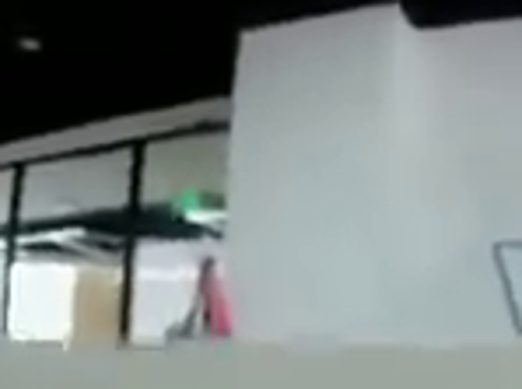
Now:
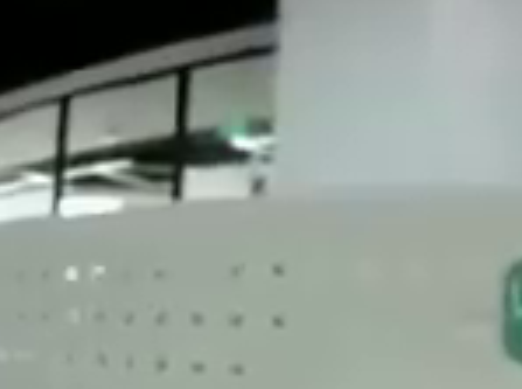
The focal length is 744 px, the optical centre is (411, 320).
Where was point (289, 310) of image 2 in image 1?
out of view
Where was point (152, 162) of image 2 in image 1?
[104, 232]
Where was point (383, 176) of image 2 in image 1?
[335, 259]
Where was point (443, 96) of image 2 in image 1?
[397, 177]
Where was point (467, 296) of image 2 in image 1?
out of view
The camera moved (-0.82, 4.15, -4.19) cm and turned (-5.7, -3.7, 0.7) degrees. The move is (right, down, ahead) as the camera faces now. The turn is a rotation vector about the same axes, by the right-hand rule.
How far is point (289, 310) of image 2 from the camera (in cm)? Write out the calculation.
In image 1: out of view, so can't triangulate
Depth by eye: about 36.5 cm
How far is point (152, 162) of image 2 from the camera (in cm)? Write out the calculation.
In image 1: (104, 232)
Lens distortion: too large to triangulate
Depth by eye: about 401.7 cm
